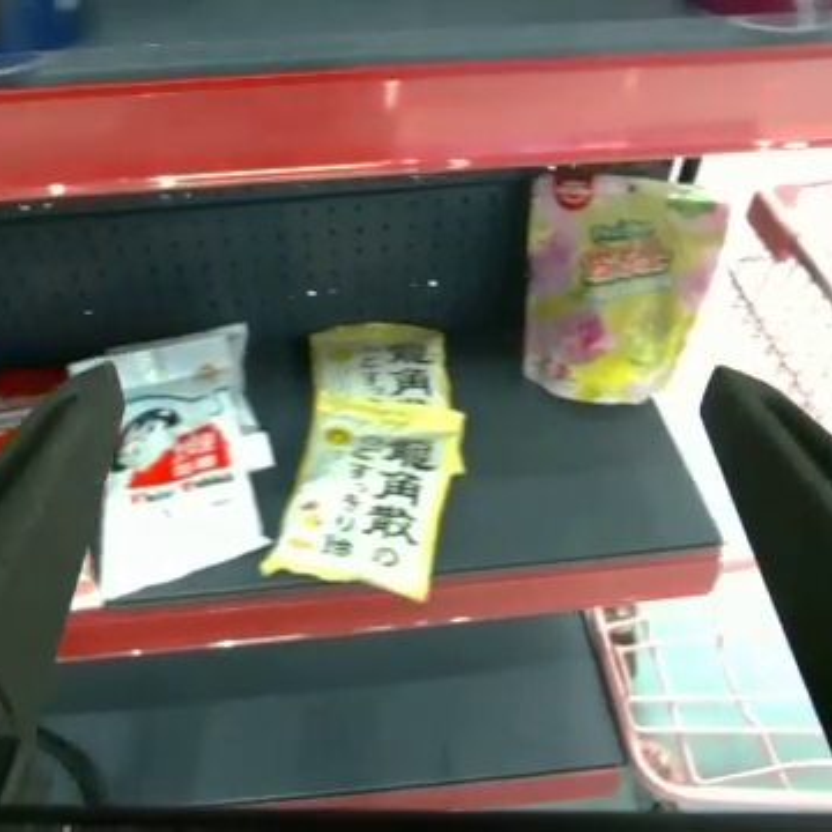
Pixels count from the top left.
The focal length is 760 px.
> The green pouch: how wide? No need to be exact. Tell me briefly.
Somewhere near 16 cm.
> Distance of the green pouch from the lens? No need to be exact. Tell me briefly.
Close to 67 cm.
